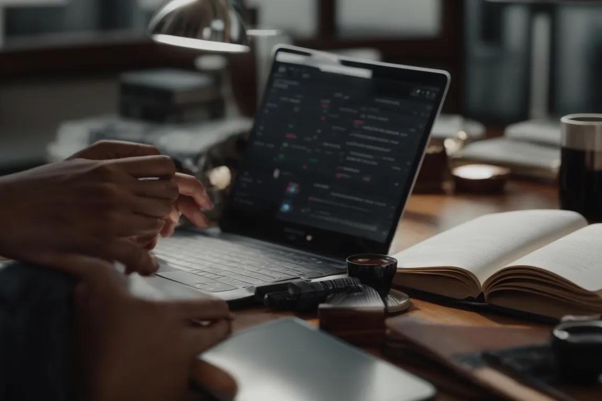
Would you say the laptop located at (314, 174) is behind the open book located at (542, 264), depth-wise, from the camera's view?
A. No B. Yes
B
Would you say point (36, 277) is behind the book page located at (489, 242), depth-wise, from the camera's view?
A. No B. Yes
A
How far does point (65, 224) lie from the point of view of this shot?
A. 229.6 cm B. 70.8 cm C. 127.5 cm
C
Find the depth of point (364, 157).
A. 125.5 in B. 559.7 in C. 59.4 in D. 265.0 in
C
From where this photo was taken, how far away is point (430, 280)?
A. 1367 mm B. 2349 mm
A
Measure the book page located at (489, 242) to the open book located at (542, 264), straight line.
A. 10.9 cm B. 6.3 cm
A
